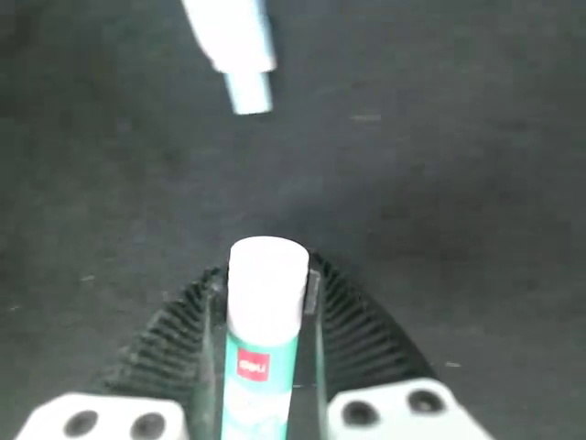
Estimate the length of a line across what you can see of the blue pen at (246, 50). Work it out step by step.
Physical span: about 1.7 cm
Edges: (210, 59), (272, 44)
Apparent span = sqrt((272 - 210)^2 + (59 - 44)^2) = 64 px
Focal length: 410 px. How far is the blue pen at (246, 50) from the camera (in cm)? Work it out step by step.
Depth = focal length * physical span / apparent span = 410 * 1.7 / 64 = 10.9 cm
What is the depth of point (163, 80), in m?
0.114
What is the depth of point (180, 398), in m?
0.082
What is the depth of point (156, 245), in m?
0.137
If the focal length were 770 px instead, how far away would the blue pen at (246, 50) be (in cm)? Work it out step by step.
Depth = focal length * physical span / apparent span = 770 * 1.7 / 64 = 20.5 cm
